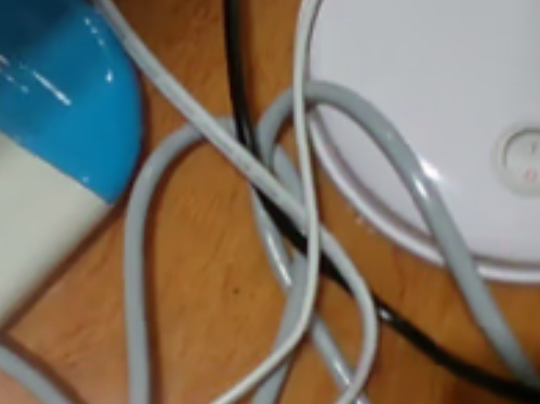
Question: Tell me how far into the scene the surface at column 397, row 222 sits, measured from the camera. Answer in centimetres. Return JSON.
Answer: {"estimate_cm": 38.6}

Question: Between the surface at column 4, row 139 and the surface at column 217, row 275, what's the distance (centimetres)? Return JSON.
Answer: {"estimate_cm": 7.9}

Question: the depth at the surface at column 256, row 244 (centimetres)? Return JSON.
Answer: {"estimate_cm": 39.6}

